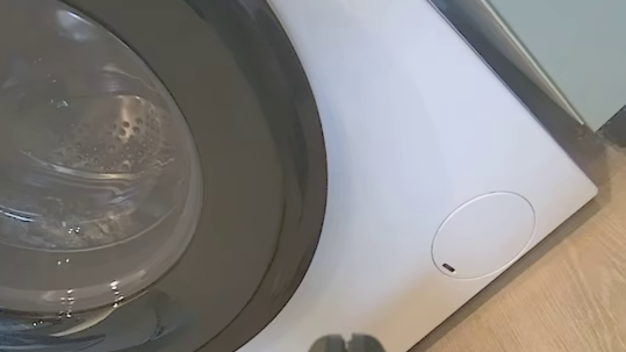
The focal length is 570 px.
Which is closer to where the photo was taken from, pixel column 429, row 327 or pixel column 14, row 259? Pixel column 14, row 259
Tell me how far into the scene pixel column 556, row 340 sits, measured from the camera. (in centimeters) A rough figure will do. Roughly 55 cm
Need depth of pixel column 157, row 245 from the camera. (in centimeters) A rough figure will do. Roughly 53 cm
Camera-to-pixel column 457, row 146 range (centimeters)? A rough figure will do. Roughly 52 cm
